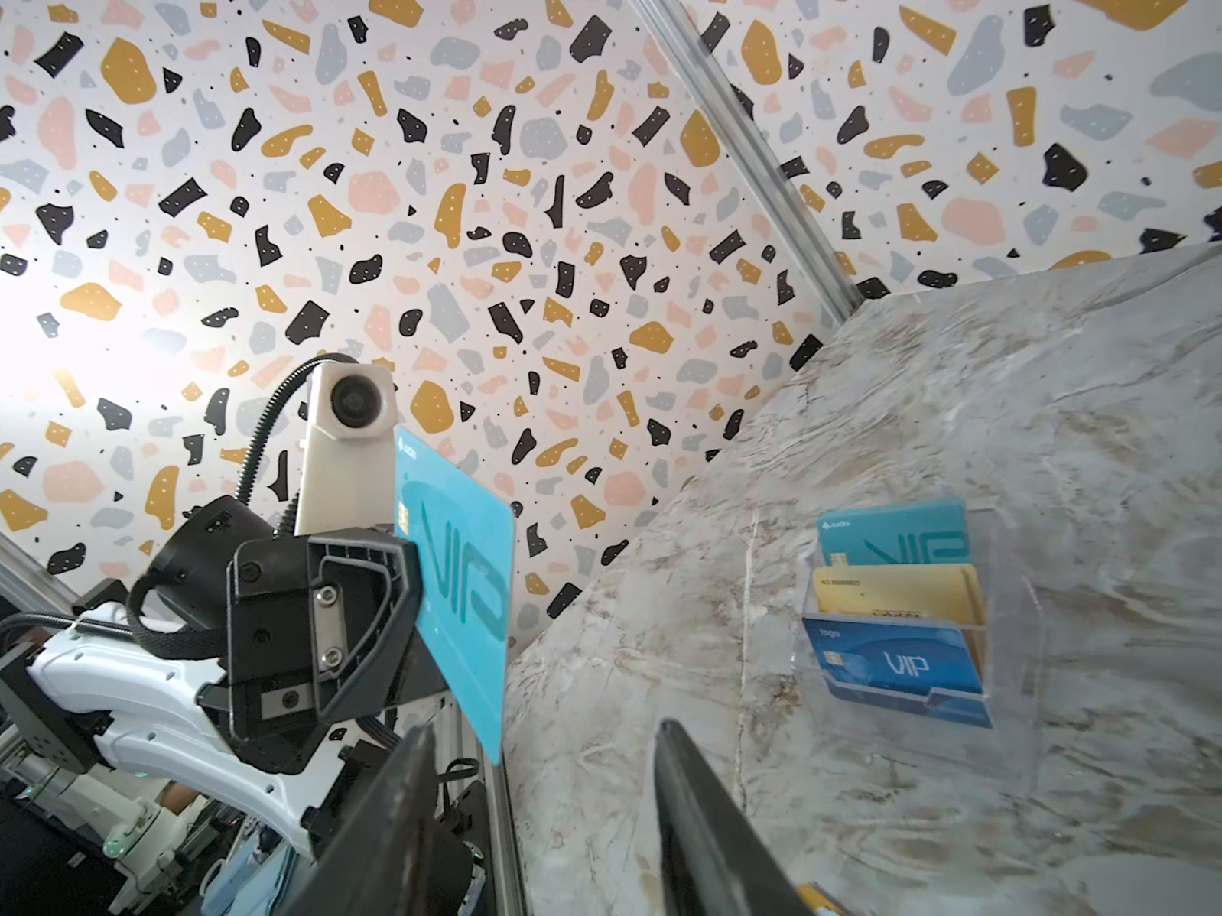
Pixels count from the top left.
Along the viewing direction, how far away is the teal VIP card seen at 909,533, in meters?
0.311
How wide do my fingers need to spread to hold the teal VIP card seen at 909,533, in meters?
0.033
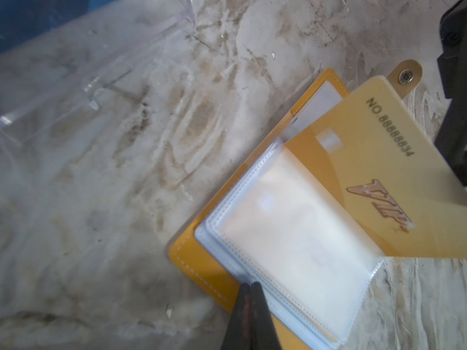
Along the viewing direction, how far away is the beige credit card seen at 365,150, in meters?
0.087
How wide do my fingers need to spread to hold the beige credit card seen at 365,150, in meters?
0.054
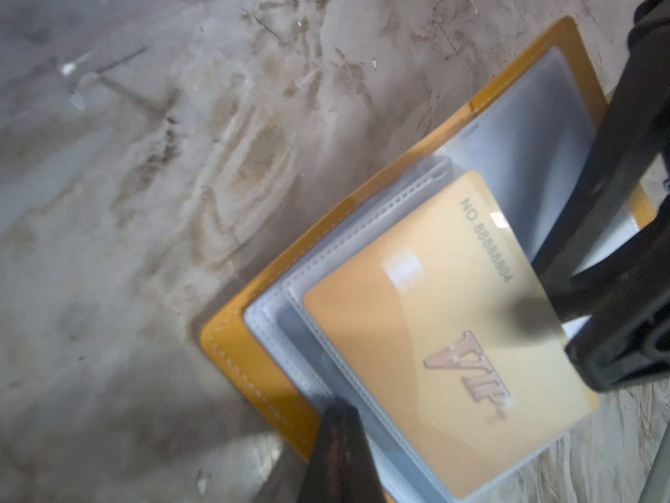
Along the viewing direction, how far away is the beige-gold credit card seen at 435,314, in meters?
0.084
How wide do my fingers need to spread to hold the beige-gold credit card seen at 435,314, in meters?
0.052
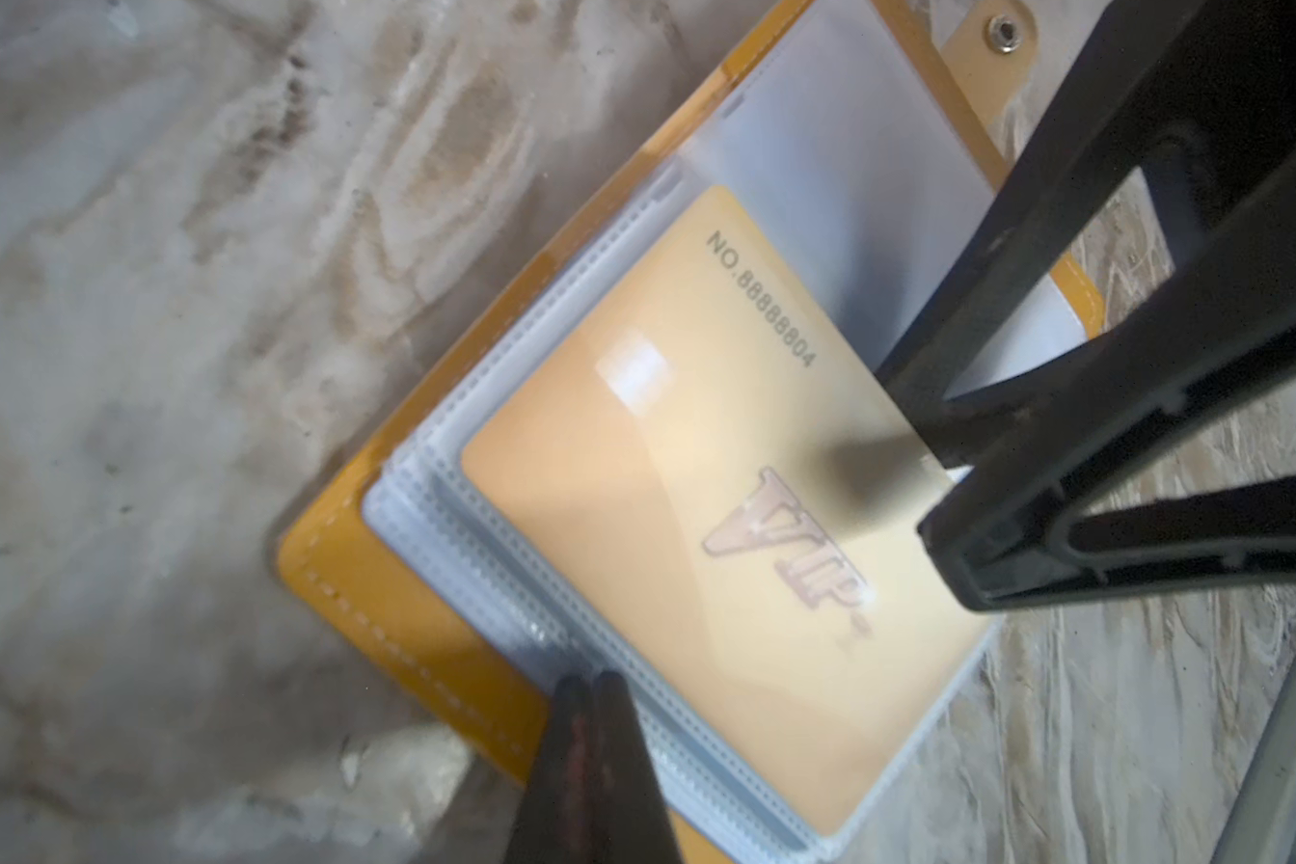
Along the viewing direction, how far away is the beige-gold credit card seen at 707,464, in meters?
0.096
